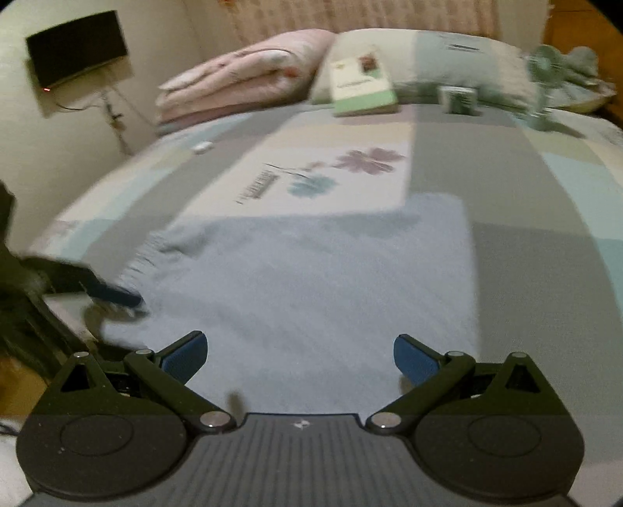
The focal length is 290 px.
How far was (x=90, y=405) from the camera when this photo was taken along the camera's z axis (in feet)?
0.17

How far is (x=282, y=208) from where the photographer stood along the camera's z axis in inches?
15.21

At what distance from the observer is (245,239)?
285 millimetres

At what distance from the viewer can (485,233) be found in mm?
256

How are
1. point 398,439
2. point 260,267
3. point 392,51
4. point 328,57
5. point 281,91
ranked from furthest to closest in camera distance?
point 281,91 > point 328,57 > point 392,51 > point 260,267 > point 398,439

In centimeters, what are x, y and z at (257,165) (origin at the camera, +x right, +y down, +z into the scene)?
(-9.0, -19.9, 52.8)

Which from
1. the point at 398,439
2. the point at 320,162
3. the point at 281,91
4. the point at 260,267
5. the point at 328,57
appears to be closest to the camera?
the point at 398,439

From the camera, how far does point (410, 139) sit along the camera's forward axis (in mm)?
470

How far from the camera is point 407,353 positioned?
11.4 cm

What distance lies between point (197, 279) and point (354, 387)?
175 mm

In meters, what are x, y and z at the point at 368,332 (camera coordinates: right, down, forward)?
(0.044, 0.043, 0.191)

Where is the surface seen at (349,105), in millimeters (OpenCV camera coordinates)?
(116, -416, 648)

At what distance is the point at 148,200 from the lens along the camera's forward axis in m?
0.56

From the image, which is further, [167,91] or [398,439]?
[167,91]

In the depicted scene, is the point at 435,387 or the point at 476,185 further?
the point at 476,185

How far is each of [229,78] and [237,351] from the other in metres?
1.10

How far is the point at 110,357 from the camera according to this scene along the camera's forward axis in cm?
15.3

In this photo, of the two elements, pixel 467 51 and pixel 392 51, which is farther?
pixel 392 51

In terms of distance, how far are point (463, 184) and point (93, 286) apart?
0.44 meters

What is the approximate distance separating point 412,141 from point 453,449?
0.52m

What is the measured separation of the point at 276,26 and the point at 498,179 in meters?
2.56

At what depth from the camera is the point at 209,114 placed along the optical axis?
1101 millimetres

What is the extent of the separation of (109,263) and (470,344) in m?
0.51
